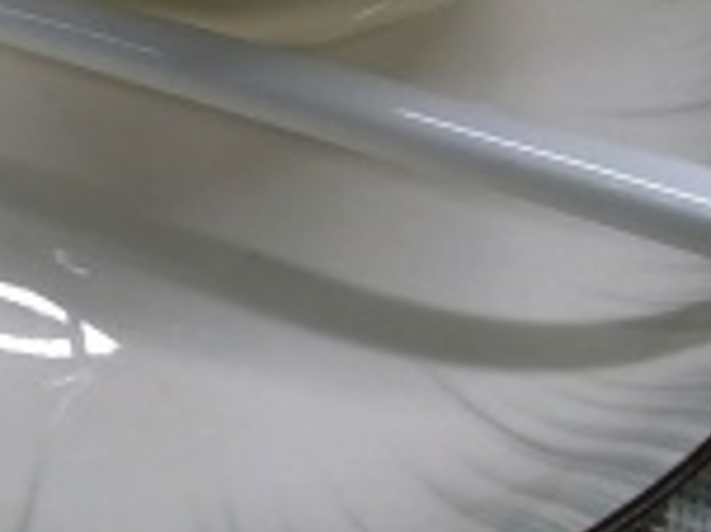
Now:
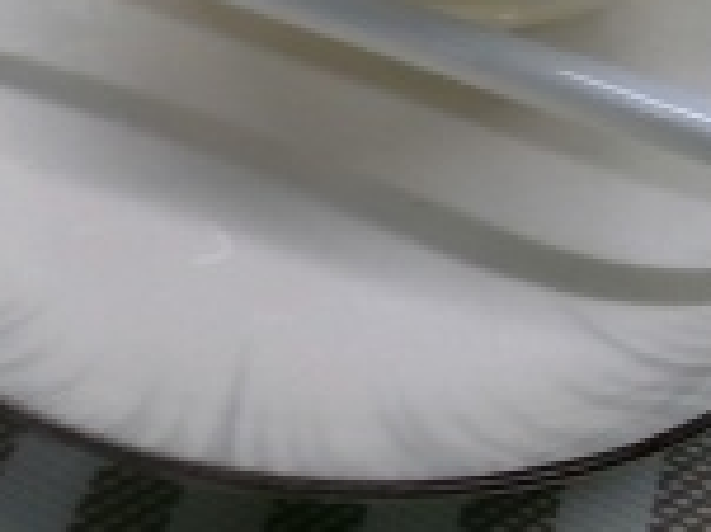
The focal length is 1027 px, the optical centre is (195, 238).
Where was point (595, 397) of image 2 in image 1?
[460, 503]
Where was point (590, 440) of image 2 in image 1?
out of view
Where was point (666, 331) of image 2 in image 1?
[549, 402]
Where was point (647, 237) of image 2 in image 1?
[528, 276]
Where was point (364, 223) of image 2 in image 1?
[193, 283]
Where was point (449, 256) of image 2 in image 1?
[294, 318]
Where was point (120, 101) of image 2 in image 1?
out of view
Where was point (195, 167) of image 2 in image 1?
out of view
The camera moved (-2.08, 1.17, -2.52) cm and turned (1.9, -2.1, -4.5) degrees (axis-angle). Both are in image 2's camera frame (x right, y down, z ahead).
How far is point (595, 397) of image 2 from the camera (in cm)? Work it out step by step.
Match in image 1: (460, 503)
Lens distortion: small
Corrected for the turn = (460, 503) rotated by (-1.9, 2.1, 4.5) degrees = (480, 564)
Shift in y = 564 - 397 = 167 px
Pixels from centre = 564 - 238 = 326 px
Depth = (focal length · move down - pixels from centre · move ahead) / shift = (1027 · 1.17 - 326 · (-2.52)) / 167 = (1201.59 - (-821.52)) / 167 = 2023.11 / 167 = 12.1 cm
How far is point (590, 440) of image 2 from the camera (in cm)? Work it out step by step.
Match in image 1: out of view, so can't triangulate
Depth ≈ 10.8 cm
